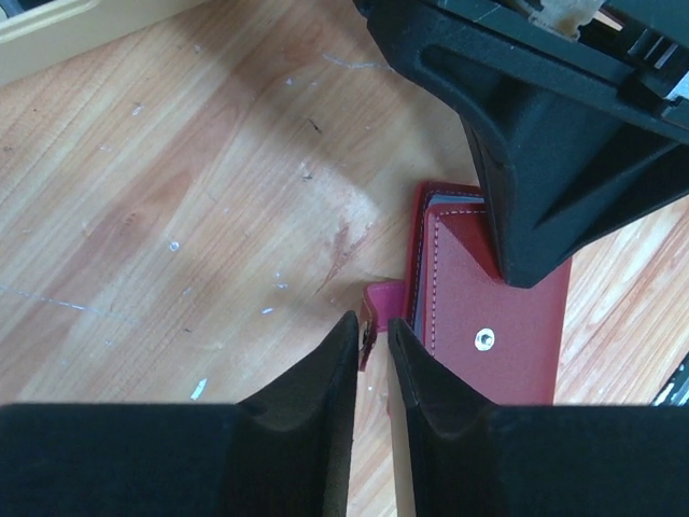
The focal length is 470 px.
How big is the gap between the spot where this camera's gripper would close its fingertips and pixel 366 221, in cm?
4.8

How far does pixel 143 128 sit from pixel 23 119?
1.29 inches

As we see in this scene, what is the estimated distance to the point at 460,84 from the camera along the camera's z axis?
0.091 metres

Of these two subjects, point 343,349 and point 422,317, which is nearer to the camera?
point 343,349

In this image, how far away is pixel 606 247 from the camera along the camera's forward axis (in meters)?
0.220

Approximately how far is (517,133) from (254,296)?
0.111 metres

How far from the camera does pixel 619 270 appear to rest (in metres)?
0.226

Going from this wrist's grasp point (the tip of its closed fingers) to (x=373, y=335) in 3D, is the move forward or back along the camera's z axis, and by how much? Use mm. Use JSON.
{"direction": "forward", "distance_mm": 34}

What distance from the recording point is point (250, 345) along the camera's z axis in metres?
0.178

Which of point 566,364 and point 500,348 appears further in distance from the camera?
point 566,364

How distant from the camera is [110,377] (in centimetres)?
16.6

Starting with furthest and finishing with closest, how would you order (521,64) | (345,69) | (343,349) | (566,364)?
(566,364), (345,69), (343,349), (521,64)

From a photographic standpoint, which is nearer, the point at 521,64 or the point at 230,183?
the point at 521,64

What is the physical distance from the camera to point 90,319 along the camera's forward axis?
0.160 m

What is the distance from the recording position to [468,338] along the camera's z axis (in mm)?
174

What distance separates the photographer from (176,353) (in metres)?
0.171

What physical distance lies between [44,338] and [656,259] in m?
0.273

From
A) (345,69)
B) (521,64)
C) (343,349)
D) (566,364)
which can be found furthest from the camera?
(566,364)

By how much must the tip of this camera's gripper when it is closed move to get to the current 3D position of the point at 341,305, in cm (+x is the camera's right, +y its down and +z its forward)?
(-1.0, -0.1, 3.7)

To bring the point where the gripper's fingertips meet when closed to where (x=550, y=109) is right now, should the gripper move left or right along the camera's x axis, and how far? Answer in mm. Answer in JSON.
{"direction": "right", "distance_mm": 38}

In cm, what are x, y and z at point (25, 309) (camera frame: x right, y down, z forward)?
(-10.2, 1.6, 15.4)

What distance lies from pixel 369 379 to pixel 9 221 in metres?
0.138

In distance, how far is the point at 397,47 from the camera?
0.079 m

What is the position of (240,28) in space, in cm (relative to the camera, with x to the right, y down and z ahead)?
(-3.4, -7.6, 15.6)

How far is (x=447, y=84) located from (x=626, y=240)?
18.5 cm

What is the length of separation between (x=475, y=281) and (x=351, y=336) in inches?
2.73

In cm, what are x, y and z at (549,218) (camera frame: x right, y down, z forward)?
(6.3, -1.2, 13.8)
